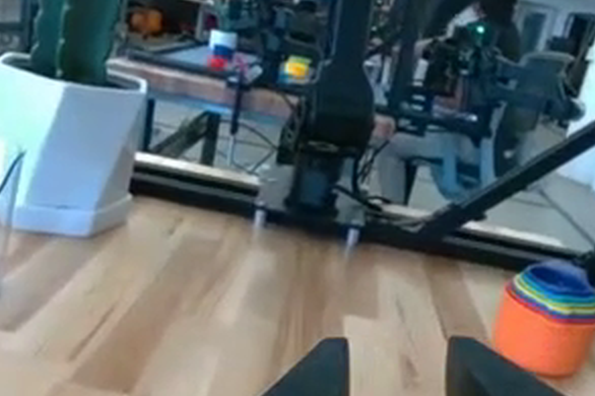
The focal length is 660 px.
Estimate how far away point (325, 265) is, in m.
0.678
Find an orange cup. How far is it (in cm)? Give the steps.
Pixel: (547, 344)
Edges: (495, 320), (587, 354)
Size in pixels = √((587 - 495)² + (354 - 320)²) = 98 px
Physical size ≈ 7.8 cm
Depth = focal length × physical size / size in pixels = 660 × 7.8 / 98 = 52.5 cm
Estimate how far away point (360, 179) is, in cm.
78.7
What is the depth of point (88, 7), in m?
0.561
